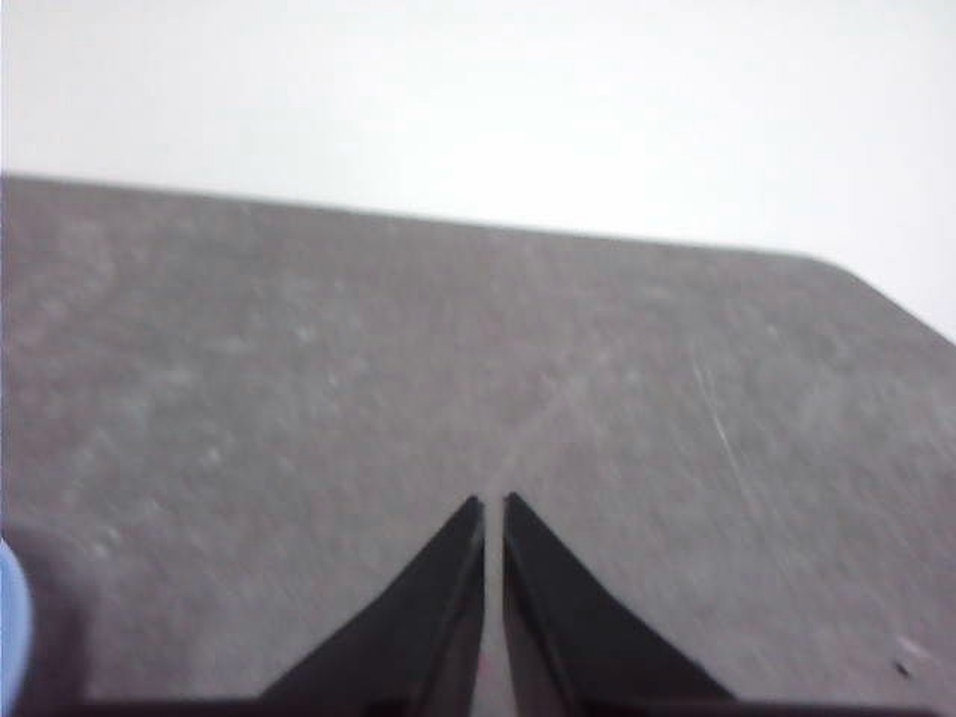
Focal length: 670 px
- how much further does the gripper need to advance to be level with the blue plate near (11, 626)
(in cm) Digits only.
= 6.6
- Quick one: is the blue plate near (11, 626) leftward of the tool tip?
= yep
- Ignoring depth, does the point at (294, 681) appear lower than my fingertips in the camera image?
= yep
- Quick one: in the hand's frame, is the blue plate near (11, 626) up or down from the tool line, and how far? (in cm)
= down by 8.7
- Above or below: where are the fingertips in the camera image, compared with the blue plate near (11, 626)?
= above
